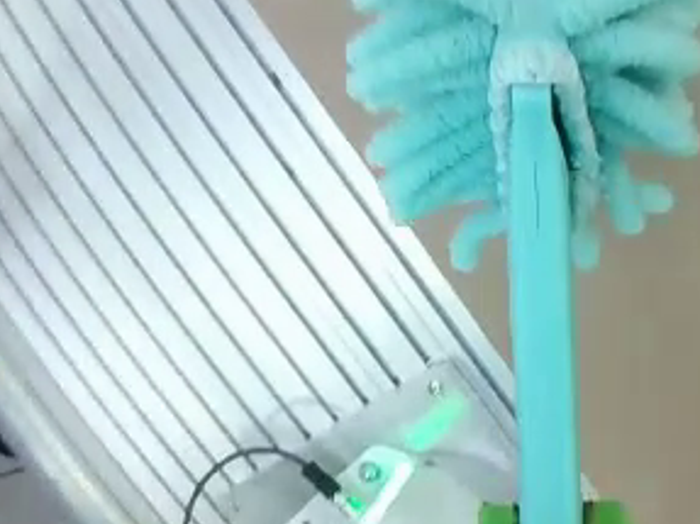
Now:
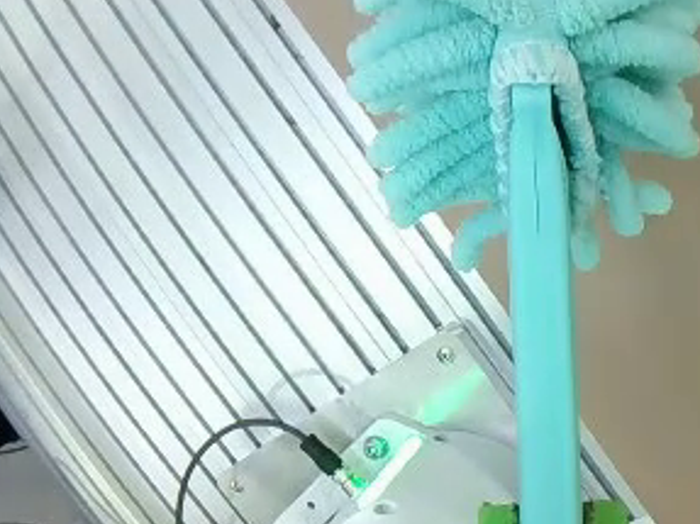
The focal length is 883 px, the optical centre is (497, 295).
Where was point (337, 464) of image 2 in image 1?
[336, 488]
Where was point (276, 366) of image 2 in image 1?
[273, 396]
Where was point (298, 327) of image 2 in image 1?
[295, 360]
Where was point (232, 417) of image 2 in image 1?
[233, 446]
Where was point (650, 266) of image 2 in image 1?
[632, 326]
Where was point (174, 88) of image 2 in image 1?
[176, 136]
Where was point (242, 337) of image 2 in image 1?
[240, 368]
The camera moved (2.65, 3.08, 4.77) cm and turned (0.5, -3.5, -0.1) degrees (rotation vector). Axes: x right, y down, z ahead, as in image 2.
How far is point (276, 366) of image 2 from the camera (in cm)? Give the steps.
In image 1: (273, 396)
Lens distortion: small
Corrected for the turn = (273, 396) rotated by (-0.5, 3.5, 0.1) degrees = (329, 402)
Parallax in x = 329 - 276 = 53 px
Pixels from centre = 329 - 497 = -168 px
Depth = (focal length * move right - pixels from centre * move ahead) / parallax = (883 * 2.65 - (-168) * 4.77) / 53 = (2339.95 - (-801.36)) / 53 = 3141.31 / 53 = 59.3 cm
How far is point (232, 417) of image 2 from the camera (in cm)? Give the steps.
In image 1: (233, 446)
Lens distortion: too large to triangulate
Estimated depth ~ 62.9 cm
